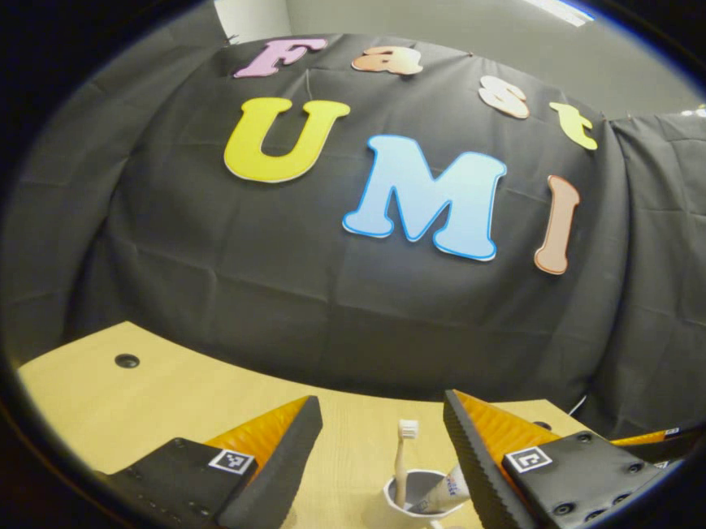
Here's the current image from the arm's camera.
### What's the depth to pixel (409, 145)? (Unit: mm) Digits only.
658

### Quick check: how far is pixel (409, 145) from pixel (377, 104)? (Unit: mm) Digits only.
215

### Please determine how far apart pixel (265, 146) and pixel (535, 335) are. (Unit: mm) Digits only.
1054

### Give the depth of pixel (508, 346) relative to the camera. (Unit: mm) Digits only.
635

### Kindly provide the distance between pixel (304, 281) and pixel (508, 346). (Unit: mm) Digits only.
627

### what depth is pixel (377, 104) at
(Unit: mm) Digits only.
678

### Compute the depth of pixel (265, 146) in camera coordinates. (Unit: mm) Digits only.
668

